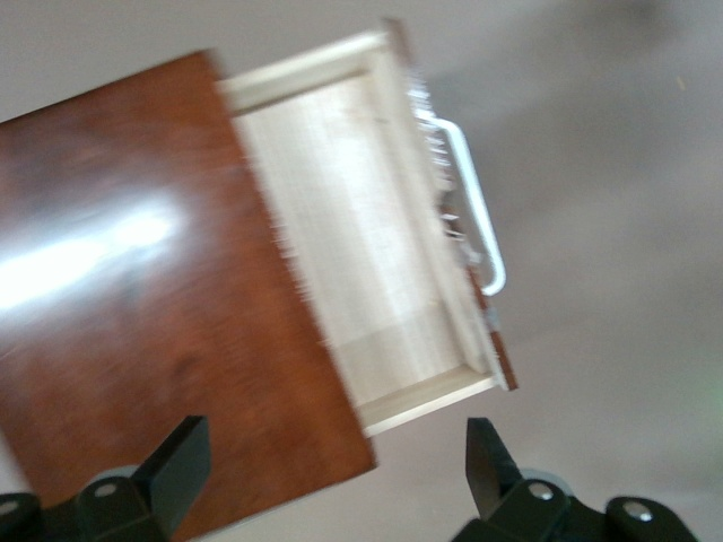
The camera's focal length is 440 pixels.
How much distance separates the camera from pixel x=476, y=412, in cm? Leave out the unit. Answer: 58
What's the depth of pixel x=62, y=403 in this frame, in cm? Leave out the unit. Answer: 32
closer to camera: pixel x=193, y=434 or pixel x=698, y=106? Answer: pixel x=193, y=434
